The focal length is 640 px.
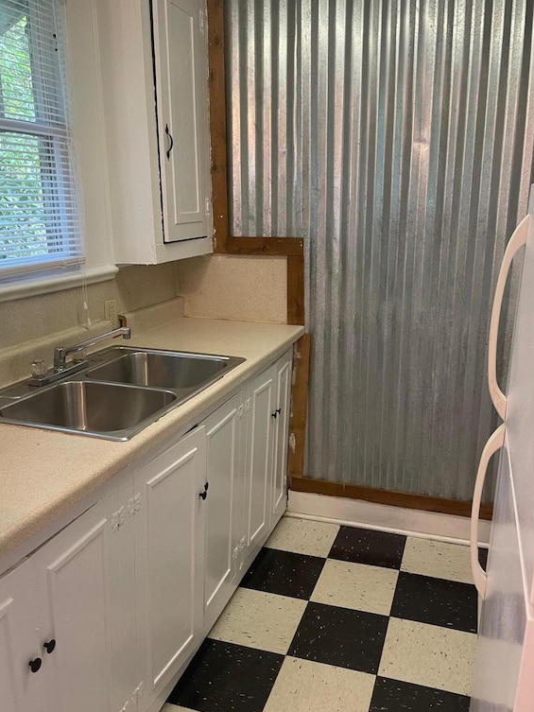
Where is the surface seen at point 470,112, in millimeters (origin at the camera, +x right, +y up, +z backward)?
(757, 909, -2401)

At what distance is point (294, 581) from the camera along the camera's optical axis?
249cm

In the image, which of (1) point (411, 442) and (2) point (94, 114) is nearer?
(2) point (94, 114)

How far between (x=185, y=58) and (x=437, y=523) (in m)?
2.18

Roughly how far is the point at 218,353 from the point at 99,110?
98cm

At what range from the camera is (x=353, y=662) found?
2068 millimetres

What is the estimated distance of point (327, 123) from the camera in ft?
8.46

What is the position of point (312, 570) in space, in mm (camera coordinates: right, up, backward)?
(184, -872, -2574)

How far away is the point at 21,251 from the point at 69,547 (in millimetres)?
1099

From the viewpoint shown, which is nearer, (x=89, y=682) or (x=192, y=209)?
(x=89, y=682)

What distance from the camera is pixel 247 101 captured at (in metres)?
2.67

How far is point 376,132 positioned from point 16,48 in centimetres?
133

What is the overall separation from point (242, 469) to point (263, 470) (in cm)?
27

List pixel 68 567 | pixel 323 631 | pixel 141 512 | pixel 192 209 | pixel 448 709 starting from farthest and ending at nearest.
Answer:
pixel 192 209 → pixel 323 631 → pixel 448 709 → pixel 141 512 → pixel 68 567

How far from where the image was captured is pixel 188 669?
2024mm

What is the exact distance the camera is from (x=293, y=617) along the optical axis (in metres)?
2.28

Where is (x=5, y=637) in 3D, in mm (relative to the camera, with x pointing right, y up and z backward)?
(-470, -505, -1124)

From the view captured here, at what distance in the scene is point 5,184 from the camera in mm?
1934

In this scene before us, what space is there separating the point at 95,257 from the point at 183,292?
2.24 ft

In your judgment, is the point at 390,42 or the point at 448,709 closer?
the point at 448,709

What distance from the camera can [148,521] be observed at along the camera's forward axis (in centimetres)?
162

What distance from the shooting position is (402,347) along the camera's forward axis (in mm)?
2684

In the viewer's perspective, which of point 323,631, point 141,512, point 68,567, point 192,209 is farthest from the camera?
point 192,209
